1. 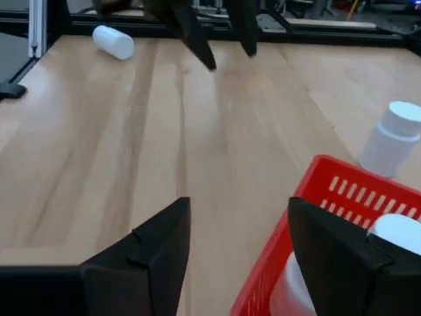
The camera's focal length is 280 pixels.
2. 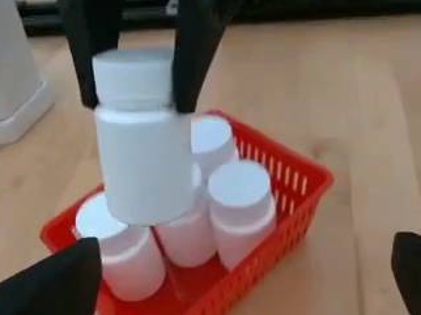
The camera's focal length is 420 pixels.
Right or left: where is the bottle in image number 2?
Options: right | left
left
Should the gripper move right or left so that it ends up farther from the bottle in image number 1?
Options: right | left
left
